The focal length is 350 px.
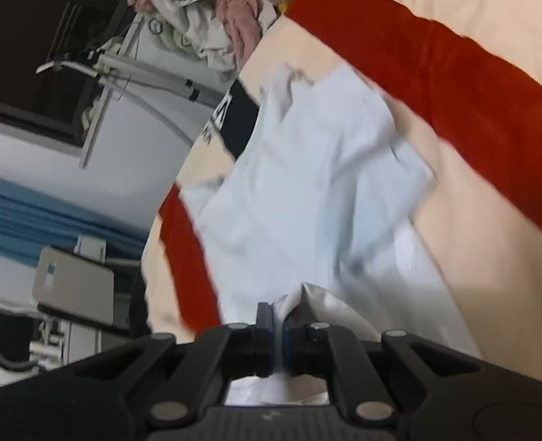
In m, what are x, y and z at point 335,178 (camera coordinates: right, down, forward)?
(0.047, -0.031, 0.254)

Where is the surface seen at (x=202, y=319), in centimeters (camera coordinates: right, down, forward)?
(-8.8, 12.6, 42.9)

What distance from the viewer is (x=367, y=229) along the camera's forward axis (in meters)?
0.234

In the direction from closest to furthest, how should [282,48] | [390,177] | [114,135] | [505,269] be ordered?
[505,269] < [390,177] < [282,48] < [114,135]

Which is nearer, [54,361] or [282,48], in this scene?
[282,48]

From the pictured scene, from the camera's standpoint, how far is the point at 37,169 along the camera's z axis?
153.6 cm

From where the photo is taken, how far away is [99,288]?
1.298 meters

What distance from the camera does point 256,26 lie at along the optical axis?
2.987 ft

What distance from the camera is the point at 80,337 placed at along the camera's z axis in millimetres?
1217

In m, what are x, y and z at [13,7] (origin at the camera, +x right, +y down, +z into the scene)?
(-1.203, -1.004, 1.070)

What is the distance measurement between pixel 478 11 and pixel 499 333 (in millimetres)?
246

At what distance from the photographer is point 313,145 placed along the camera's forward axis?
29.5 cm

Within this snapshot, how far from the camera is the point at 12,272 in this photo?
5.192 ft

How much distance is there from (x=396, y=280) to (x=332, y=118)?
0.150 meters

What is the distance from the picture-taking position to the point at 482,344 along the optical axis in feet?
0.527

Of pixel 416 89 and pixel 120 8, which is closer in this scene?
pixel 416 89

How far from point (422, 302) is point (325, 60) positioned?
0.906 feet

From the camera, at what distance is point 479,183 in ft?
0.624

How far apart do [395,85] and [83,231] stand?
184.3cm

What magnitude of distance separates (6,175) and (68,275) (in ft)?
2.618

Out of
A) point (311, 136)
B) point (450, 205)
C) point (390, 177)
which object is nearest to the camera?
point (450, 205)

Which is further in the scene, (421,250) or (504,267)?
(421,250)

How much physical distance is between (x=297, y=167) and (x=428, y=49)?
0.514 ft
